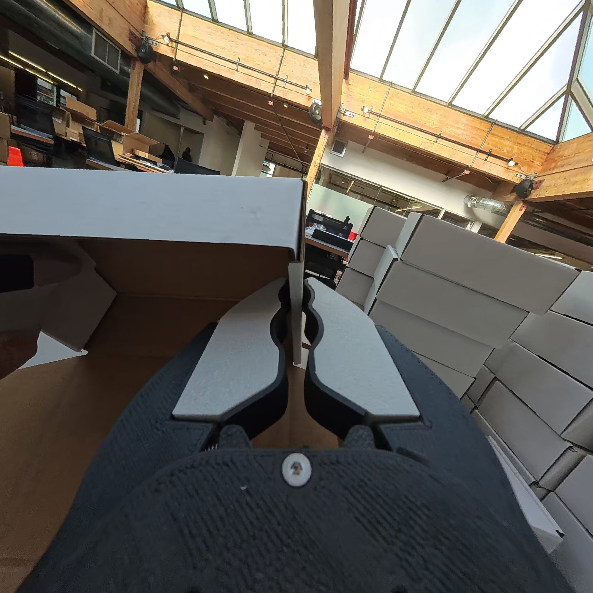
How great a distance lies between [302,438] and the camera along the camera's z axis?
18.1cm

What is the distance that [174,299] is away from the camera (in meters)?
0.217

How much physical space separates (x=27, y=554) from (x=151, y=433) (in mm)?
142

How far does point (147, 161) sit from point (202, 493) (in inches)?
219.12

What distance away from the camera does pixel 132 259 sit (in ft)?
0.600

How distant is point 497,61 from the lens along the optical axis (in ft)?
15.022

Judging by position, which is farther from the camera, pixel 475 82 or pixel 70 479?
pixel 475 82

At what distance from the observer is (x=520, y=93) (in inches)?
191.87

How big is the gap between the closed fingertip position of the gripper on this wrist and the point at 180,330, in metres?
0.118

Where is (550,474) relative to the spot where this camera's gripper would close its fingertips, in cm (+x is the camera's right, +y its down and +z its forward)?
(25.5, 18.6, 10.5)

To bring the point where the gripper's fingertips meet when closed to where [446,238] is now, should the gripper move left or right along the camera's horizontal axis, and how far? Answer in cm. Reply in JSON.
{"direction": "right", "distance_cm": 15.7}

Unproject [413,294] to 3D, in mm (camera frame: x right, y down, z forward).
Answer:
(139, -3, 295)

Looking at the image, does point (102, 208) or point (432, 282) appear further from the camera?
point (432, 282)

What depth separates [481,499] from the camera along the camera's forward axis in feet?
0.161

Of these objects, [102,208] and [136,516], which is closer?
[136,516]

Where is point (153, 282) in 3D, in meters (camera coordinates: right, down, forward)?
(-0.116, -0.012, 0.202)

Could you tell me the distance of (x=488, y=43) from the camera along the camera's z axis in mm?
4370

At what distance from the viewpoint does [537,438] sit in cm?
26.9

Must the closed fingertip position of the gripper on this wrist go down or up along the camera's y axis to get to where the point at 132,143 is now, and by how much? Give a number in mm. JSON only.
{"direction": "up", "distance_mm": 2559}

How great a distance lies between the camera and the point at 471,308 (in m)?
0.282

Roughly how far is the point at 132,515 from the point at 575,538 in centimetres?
37.9

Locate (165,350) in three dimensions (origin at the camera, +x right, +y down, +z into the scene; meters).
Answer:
(-0.103, 0.042, 0.196)

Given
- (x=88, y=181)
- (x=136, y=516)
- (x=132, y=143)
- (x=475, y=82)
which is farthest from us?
(x=475, y=82)

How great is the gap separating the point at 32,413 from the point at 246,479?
0.628 ft

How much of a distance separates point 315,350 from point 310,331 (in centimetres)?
2.4

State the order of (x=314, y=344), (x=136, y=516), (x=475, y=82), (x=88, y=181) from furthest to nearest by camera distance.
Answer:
(x=475, y=82), (x=88, y=181), (x=314, y=344), (x=136, y=516)

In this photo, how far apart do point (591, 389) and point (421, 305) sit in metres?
0.166
